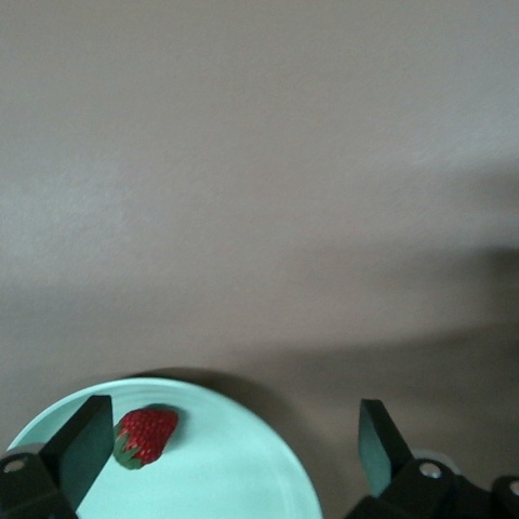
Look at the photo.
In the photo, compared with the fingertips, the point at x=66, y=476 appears lower.
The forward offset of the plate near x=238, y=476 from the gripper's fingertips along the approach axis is 8.4 centimeters.
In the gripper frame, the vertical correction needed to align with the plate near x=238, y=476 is 7.5 centimeters down.
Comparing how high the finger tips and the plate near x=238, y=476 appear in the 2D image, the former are higher.
